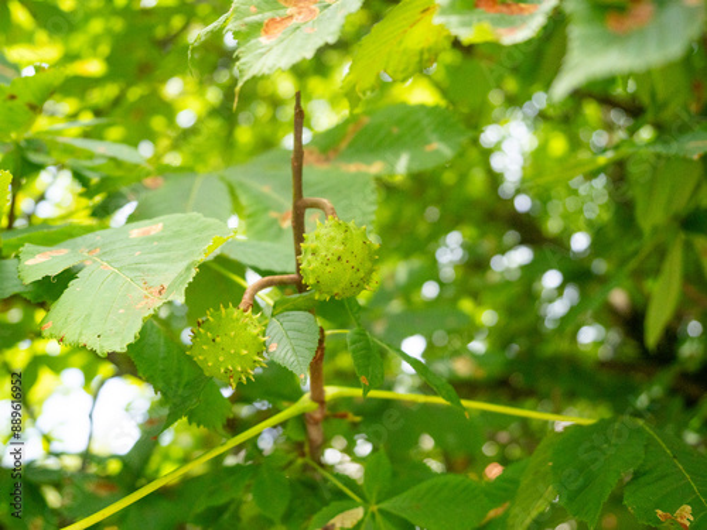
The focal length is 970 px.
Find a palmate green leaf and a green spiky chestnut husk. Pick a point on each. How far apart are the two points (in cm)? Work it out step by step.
Palmate green leaf: at (119, 277), depth ≈ 52.6 cm
Green spiky chestnut husk: at (338, 259), depth ≈ 53.3 cm
Gap across the image ≈ 12.0 cm
Depth gap = 53.3 - 52.6 = 0.7 cm
Total distance = √(gap across the image² + depth gap²) = √(12.0² + 0.7²) = 12.0 cm
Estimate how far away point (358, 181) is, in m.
0.692
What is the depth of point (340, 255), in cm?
53.4
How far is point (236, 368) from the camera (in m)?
0.528
